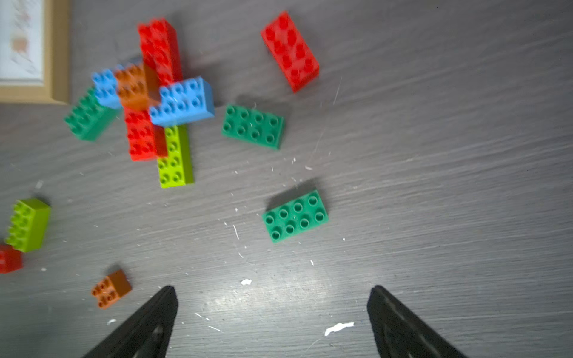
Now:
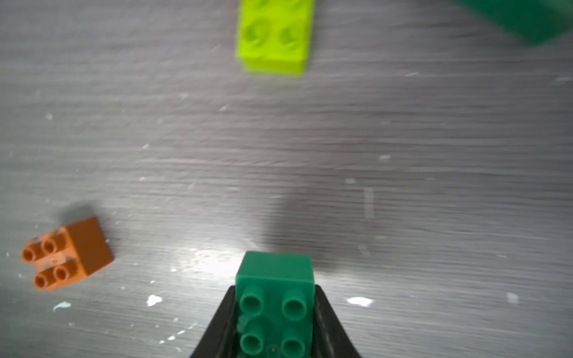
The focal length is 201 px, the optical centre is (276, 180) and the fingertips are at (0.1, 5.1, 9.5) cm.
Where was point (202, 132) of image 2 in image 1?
[160, 217]
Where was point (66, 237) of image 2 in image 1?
[108, 281]
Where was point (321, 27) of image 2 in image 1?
[196, 162]
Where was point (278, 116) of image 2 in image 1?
[189, 202]
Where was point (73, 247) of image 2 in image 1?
[112, 285]
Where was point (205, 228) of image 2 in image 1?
[170, 262]
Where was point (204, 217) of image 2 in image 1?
[168, 256]
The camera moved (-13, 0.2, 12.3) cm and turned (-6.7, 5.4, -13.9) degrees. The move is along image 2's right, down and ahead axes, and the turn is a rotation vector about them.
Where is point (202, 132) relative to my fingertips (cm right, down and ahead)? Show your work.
Same point in image 1: (160, 217)
Lens distortion: small
Without the rotation = (160, 217) rotated by (6.7, -5.4, 13.9) degrees = (131, 162)
Shift in x = 131 − 202 = -71 px
Pixels from centre = 131 − 276 = -145 px
Depth = (focal length × move right − pixels from centre × move ahead) ÷ shift = (201 × (-13) − (-145) × 12.3) ÷ (-71) = (-2613 − (-1783.5)) ÷ (-71) = -829.5 ÷ (-71) = 11.7 cm
Right of the camera ≈ -4.3 cm
Down from the camera ≈ -2.6 cm
From the fingertips = (right, down, depth) − fingertips = (-4.3, -2.6, 11.7) − (0.1, 5.1, 9.5) = (-4.4, -7.7, 2.2) cm
Between the fingers? no
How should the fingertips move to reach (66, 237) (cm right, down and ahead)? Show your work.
Same point in image 1: (108, 281)
Lens distortion: small, but non-square pixels can throw off triangulation
Depth ≈ 11.8 cm
Right of the camera ≈ -12.4 cm
Down from the camera ≈ 3.2 cm
From the fingertips = (right, down, depth) − fingertips = (-12.4, 3.2, 11.8) − (0.1, 5.1, 9.5) = (-12.5, -1.9, 2.3) cm
Between the fingers? no
